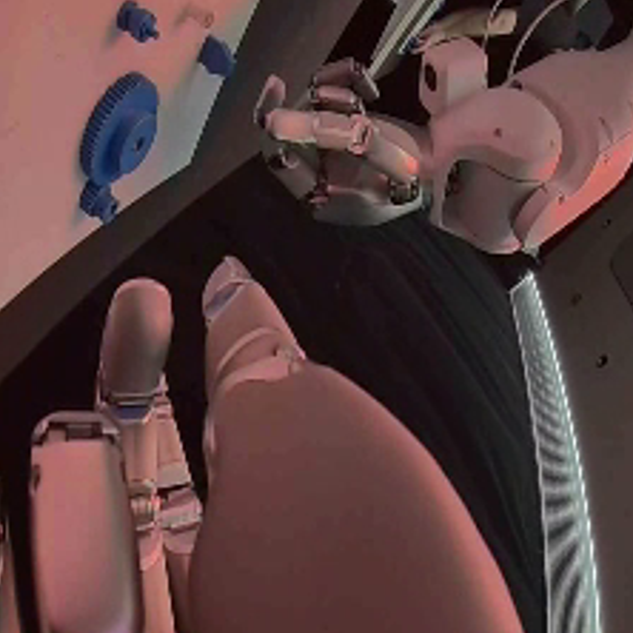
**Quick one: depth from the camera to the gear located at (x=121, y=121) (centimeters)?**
approximately 19.7cm

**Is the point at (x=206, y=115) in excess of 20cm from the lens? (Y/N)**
Y

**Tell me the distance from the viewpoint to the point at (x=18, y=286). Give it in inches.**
approximately 7.7in

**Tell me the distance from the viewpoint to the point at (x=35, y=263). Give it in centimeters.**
approximately 20.5cm

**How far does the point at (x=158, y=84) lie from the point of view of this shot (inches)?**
approximately 9.2in

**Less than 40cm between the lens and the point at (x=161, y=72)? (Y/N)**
Y

